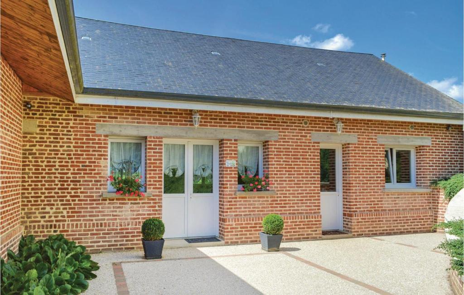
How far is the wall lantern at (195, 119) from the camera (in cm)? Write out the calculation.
Opposite edges: (196, 109), (195, 127)
Real size ≈ 35.9 cm
Size in the image = √((196 - 195)² + (127 - 109)²) = 18 px
Focal length ≈ 390 px
Depth = focal length × real size / size in the image = 390 × 35.9 / 18 = 777.8 cm
